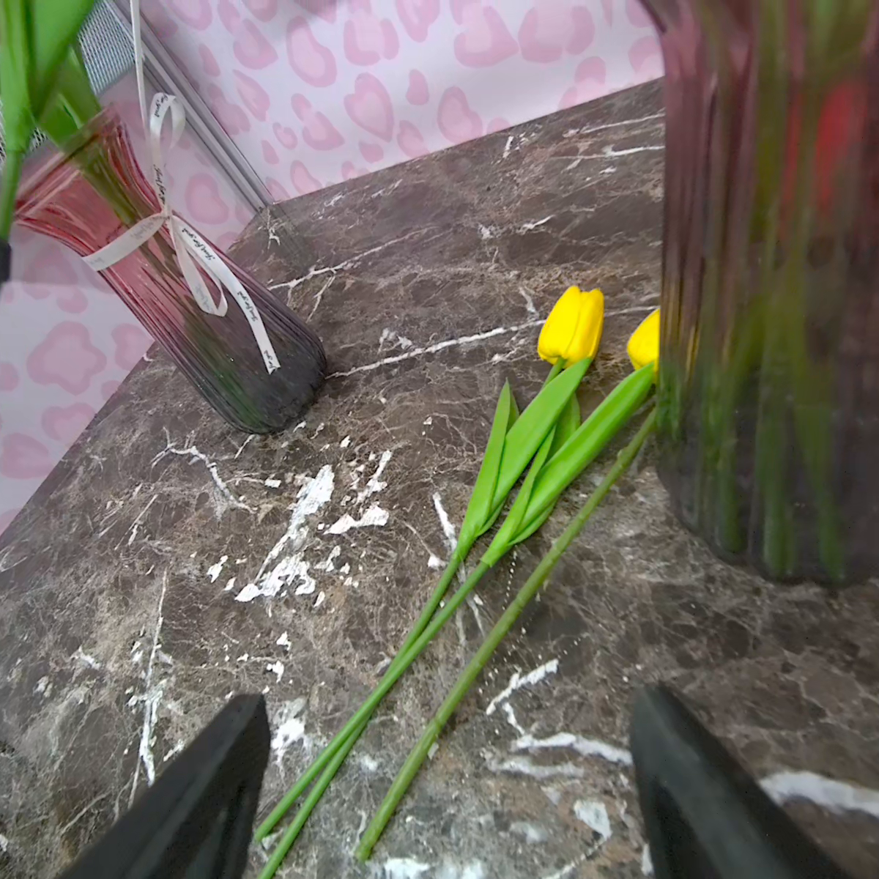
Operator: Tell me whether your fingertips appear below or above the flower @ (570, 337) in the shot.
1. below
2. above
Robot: 1.
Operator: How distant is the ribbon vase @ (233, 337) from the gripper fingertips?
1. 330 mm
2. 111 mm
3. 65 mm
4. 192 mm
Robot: 1.
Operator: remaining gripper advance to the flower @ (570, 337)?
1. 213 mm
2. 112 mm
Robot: 1.
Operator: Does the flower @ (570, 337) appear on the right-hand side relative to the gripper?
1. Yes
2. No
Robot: 1.
